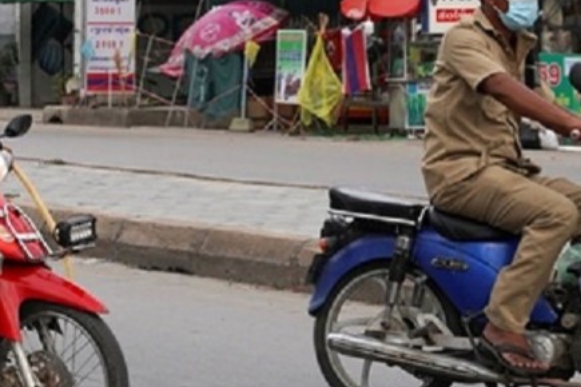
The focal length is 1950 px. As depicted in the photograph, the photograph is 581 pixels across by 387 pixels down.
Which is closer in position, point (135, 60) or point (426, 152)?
point (426, 152)

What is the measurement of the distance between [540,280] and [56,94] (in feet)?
101

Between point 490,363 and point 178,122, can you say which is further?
point 178,122

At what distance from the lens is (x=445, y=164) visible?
7.19 metres

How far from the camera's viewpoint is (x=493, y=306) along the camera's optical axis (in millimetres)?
6992

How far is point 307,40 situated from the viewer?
27.7m

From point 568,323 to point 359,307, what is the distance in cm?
93

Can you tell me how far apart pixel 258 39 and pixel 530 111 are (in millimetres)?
22058

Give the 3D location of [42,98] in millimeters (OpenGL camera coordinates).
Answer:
(-4934, 1894, -38492)

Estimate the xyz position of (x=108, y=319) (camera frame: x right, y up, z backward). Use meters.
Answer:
(-0.97, -0.67, -10.37)

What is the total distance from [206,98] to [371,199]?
2273 cm

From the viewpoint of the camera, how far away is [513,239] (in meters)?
7.11

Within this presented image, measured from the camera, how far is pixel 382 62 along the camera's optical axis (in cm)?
2751

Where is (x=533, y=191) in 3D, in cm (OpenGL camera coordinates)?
(87, 1, -700)

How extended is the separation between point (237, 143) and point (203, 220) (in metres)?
12.5

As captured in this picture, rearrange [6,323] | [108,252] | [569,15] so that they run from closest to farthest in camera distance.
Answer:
[6,323], [108,252], [569,15]

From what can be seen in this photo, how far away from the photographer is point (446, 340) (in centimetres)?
735

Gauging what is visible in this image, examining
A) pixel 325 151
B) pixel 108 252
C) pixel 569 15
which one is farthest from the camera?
pixel 569 15

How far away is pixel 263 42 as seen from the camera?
29.7 meters

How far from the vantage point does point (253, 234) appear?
12.0 meters

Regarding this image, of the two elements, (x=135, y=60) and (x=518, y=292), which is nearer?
(x=518, y=292)

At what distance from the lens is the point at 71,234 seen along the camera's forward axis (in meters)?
6.27

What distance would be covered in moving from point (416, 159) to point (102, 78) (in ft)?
37.2
